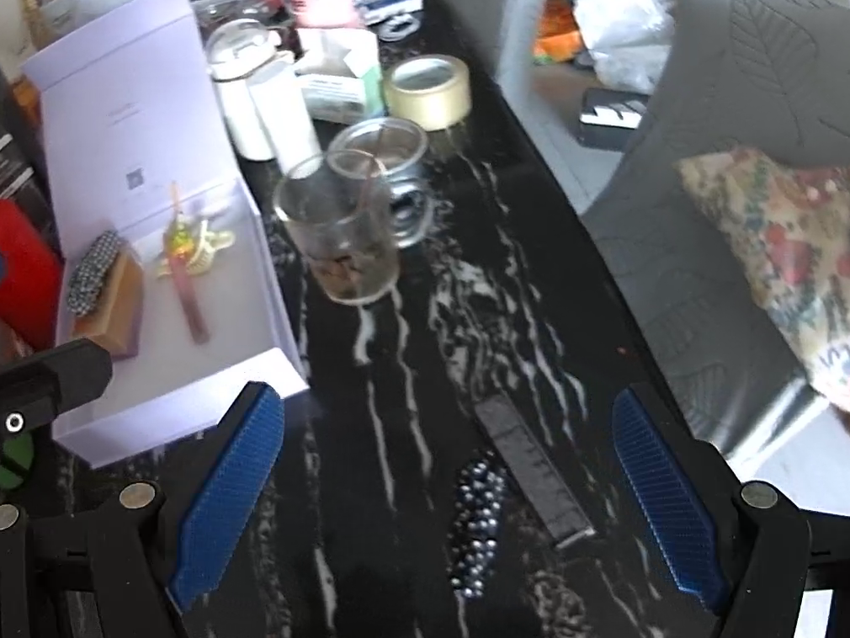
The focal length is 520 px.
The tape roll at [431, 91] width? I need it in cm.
10.0 centimetres
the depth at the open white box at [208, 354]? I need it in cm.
42.0 centimetres
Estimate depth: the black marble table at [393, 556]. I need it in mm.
301 millimetres
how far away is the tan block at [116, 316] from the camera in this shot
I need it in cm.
40.6 centimetres
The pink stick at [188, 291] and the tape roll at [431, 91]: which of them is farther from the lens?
The tape roll
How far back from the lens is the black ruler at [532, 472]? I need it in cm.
31.2 centimetres
